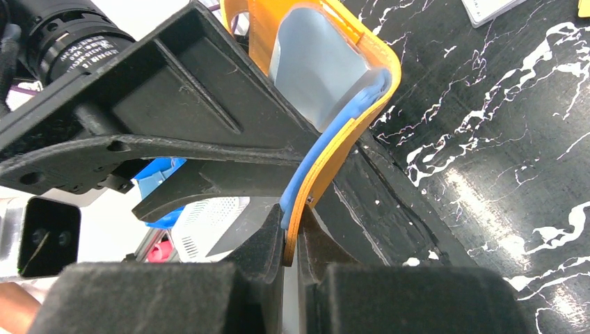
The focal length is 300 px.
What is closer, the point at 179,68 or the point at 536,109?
the point at 179,68

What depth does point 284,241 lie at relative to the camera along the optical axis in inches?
3.96

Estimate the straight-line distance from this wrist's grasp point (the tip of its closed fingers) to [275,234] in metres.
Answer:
0.049

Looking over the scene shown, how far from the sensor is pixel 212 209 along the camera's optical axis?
2.163 feet

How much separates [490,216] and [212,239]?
21.11 inches

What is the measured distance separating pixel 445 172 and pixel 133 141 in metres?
0.348

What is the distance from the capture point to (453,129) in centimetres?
35.4

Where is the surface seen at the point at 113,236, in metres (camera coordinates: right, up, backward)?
(-0.536, -0.195, -0.883)

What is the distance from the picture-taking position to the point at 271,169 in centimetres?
19.8

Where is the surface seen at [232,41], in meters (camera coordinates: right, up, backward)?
(-0.026, 0.053, -0.125)

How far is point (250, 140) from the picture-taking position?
0.409ft

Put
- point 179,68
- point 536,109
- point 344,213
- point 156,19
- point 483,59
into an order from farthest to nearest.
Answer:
point 156,19 → point 344,213 → point 483,59 → point 536,109 → point 179,68

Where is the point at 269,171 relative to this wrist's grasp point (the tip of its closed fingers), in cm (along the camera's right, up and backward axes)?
(-1.5, 1.8, -4.9)

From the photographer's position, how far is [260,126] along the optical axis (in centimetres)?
12.6

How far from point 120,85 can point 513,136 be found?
0.360 meters

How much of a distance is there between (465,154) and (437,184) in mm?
47

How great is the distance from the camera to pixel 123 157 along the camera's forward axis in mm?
123

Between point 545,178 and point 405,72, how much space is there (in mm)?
193

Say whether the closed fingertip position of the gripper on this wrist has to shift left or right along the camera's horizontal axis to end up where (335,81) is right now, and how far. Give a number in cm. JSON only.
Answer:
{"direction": "right", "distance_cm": 1.8}

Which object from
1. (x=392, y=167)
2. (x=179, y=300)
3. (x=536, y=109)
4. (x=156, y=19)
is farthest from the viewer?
(x=156, y=19)

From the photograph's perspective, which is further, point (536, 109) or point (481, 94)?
point (481, 94)

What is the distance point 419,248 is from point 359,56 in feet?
1.138

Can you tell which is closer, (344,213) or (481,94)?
(481,94)

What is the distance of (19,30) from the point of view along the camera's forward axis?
6.24 inches

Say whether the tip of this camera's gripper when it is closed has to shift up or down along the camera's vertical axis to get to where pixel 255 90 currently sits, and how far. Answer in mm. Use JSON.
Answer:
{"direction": "up", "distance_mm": 53}

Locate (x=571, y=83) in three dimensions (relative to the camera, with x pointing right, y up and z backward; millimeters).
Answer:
(264, 83, -286)

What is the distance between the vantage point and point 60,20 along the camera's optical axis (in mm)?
159
